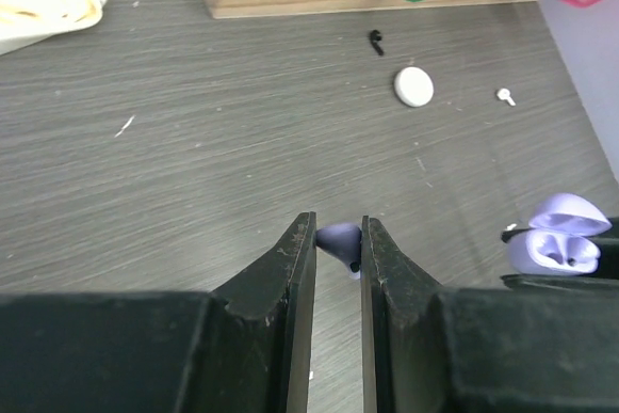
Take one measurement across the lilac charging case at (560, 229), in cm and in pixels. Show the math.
Actual size ≈ 4.4 cm
Edges: (546, 273), (573, 194)
Apparent size = √((573 - 546)² + (273 - 194)²) = 83 px
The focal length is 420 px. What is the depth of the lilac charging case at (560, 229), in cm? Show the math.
Distance = focal length · actual size / apparent size = 420 · 4.4 / 83 = 22.3 cm
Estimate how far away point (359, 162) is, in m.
0.452
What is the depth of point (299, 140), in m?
0.426
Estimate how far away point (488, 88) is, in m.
0.584
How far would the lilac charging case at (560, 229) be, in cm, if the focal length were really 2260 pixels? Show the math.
Distance = focal length · actual size / apparent size = 2260 · 4.4 / 83 = 119.8 cm
